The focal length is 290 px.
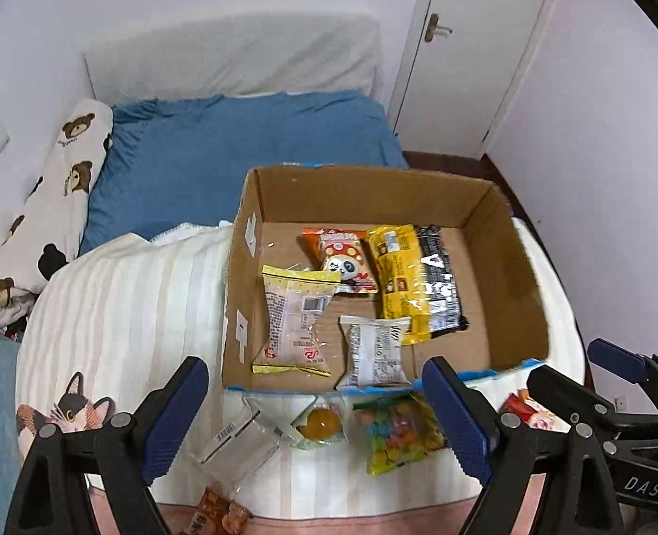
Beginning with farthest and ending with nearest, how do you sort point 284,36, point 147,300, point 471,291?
point 284,36 → point 471,291 → point 147,300

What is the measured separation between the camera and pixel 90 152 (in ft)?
2.663

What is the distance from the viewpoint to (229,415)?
0.283 meters

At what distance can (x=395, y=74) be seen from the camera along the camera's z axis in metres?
1.402

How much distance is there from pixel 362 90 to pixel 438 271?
143.0cm

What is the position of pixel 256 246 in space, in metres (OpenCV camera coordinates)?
(-0.093, -0.028, 0.371)

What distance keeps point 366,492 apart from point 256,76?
1612mm

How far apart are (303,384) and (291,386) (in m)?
0.015

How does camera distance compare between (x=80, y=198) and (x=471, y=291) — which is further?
(x=80, y=198)

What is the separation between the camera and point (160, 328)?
0.315 m

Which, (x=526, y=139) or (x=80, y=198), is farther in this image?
(x=526, y=139)

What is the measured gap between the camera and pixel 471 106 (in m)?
1.623

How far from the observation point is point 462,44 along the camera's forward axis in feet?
3.982

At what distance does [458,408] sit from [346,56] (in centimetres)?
160.0

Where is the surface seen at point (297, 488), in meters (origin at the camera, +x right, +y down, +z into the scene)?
(-0.032, 0.242, 0.252)

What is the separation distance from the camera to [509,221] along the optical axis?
333 millimetres

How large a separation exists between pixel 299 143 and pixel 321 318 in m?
0.904

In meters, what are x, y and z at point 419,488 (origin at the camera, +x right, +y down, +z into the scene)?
(0.111, 0.259, 0.261)

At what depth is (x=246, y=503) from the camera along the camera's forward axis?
9.26 inches

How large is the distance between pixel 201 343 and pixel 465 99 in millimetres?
2050

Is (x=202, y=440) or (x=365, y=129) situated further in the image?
(x=365, y=129)

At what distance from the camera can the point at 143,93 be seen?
110.3 centimetres

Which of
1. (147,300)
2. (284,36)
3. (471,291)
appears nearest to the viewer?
(147,300)
